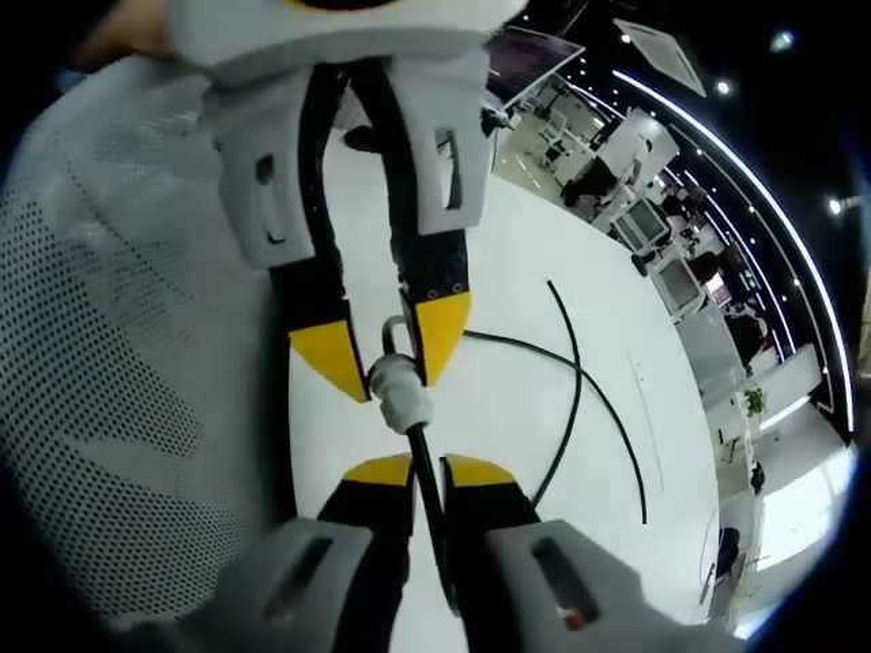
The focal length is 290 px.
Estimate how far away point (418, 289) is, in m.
0.092
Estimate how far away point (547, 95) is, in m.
3.932
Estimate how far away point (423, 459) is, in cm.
10.1
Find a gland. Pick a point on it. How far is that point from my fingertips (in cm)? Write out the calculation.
Where the fingertips would meet: pixel (444, 461), depth ~ 12.5 cm
Gland: pixel (395, 384), depth ~ 10.4 cm
Forward = object depth - fingertip depth = 10.4 - 12.5 = -2.1 cm
Right of the fingertips ~ -1.9 cm
Down from the fingertips ~ -4.2 cm
Distance = sqrt(forward**2 + right**2 + down**2) = sqrt((-2.1)**2 + (-1.9)**2 + (-4.2)**2) = 5.1 cm
